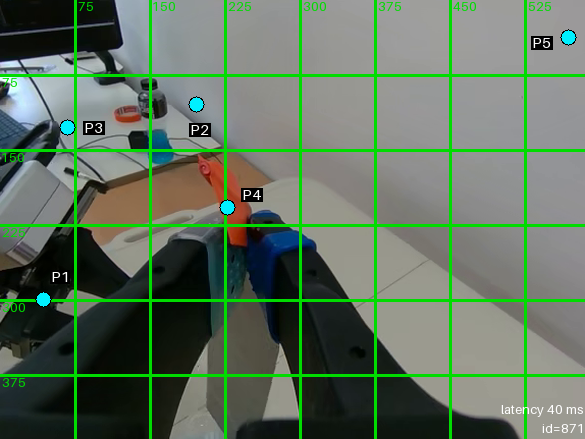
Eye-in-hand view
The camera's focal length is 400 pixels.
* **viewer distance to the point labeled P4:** 11.6 centimeters
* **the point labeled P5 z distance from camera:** 45.5 centimeters
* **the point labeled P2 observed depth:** 126.0 centimeters
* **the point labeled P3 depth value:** 121.9 centimeters
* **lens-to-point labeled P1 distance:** 21.9 centimeters
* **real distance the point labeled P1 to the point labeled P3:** 119.4 centimeters
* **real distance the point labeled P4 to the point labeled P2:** 123.4 centimeters
